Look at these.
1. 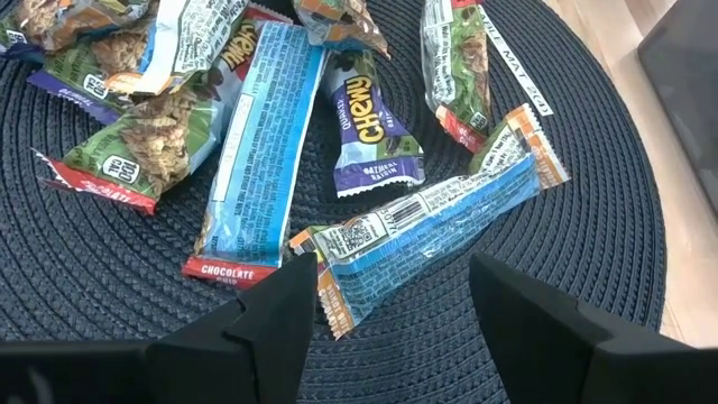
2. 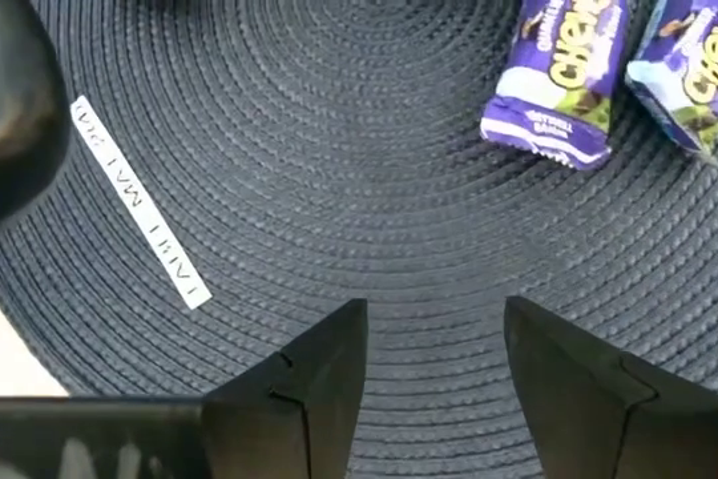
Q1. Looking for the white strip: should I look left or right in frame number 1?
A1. Left

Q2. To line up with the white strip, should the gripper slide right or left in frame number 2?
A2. Left

